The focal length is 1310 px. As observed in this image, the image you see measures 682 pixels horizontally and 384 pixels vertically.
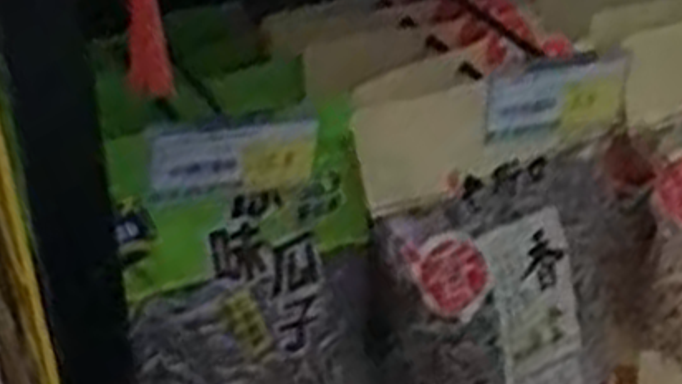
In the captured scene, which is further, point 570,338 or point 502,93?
point 570,338

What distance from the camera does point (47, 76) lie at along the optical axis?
0.522 m

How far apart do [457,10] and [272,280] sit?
21.4 centimetres

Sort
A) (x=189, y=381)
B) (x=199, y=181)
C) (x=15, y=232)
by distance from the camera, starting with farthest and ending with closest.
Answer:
(x=189, y=381)
(x=199, y=181)
(x=15, y=232)

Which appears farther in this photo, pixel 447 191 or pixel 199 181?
pixel 447 191

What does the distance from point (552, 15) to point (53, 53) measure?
0.378m

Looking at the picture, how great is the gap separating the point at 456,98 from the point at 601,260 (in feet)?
0.481

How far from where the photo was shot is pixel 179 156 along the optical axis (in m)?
0.586

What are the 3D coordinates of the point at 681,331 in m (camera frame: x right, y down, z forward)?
(0.214, 0.088, 0.823)

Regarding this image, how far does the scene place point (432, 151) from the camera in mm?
706

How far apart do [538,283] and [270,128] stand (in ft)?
0.728

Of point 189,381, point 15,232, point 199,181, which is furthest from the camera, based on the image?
point 189,381

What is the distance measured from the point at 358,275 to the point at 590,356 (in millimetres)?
158

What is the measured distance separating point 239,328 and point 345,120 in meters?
0.125

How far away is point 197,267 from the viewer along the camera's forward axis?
2.252 feet

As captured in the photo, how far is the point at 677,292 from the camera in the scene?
810 mm

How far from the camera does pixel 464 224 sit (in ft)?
2.387

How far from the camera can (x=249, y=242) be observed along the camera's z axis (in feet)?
2.287

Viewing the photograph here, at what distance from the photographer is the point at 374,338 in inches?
28.79

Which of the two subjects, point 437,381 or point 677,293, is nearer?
point 437,381

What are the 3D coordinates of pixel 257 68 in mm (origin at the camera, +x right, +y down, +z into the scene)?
(-47, -70, 747)

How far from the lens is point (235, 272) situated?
0.699 meters

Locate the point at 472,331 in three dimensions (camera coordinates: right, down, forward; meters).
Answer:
(0.073, 0.077, 0.726)
